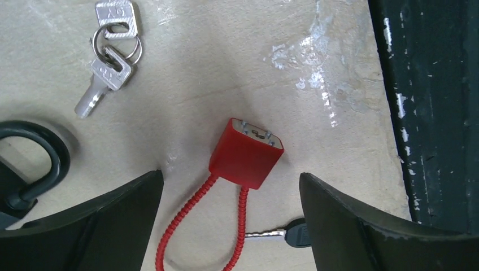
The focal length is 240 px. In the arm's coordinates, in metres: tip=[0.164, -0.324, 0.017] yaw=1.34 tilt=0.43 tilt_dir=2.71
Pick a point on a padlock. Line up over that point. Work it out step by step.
Padlock: at (20, 193)
Going straight down, the gripper lands at: (230, 177)
Gap right in the image ≈ -0.114 m
Gap up in the image ≈ 0.000 m
Image right, in the arm's axes = (cos(yaw), sin(yaw)) = (cos(1.34), sin(1.34)) = (0.229, 0.973)
Image up, in the arm's axes = (-sin(yaw), cos(yaw)) = (-0.973, 0.229)
Move = gap right × image right + gap up × image up = -0.114 × (0.229, 0.973) + 0.000 × (-0.973, 0.229) = (-0.026, -0.111) m
Target = tip + move = (0.164, -0.324) + (-0.026, -0.111) = (0.138, -0.435) m
Distance to move = √((-0.026)² + (-0.111)²) = 0.114 m
Lined up before the move (within 0.02 m)? 0.114 ≥ 0.02, so no
